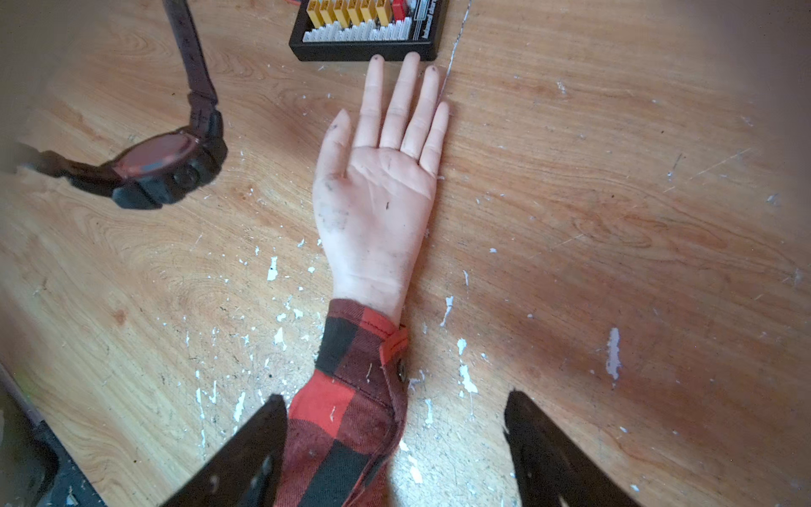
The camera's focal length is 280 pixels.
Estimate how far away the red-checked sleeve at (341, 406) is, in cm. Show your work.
Actual size ~ 6.4 cm
Edge pixels: (292, 400), (405, 416)
Size in the image = sqrt((405 - 292)**2 + (416 - 400)**2) = 114 px
Distance = focal length * actual size / size in the image = 280 * 6.4 / 114 = 15.7 cm
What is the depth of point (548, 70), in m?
0.222
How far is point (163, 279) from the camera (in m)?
0.278
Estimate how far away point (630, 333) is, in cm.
17.4
